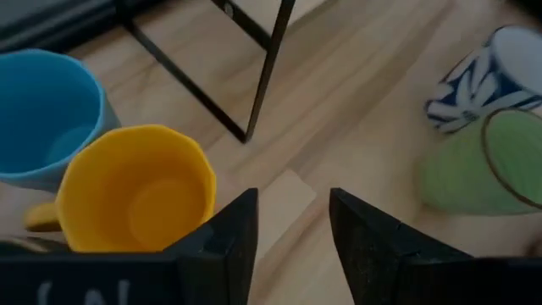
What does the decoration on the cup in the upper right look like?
It has a blue and white pattern of petal-like shapes.
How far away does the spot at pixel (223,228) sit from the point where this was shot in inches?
The depth is 3 inches.
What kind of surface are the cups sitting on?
They are on a light brown surface with a wood grain look.
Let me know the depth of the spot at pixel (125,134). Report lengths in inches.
7 inches from the camera.
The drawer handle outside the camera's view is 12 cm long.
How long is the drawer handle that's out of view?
12 cm
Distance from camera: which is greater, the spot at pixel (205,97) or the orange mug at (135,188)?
The spot at pixel (205,97) is more distant.
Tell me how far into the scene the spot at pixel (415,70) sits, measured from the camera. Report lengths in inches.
The camera is 15 inches from the spot at pixel (415,70).
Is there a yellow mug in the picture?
Yes, there is.
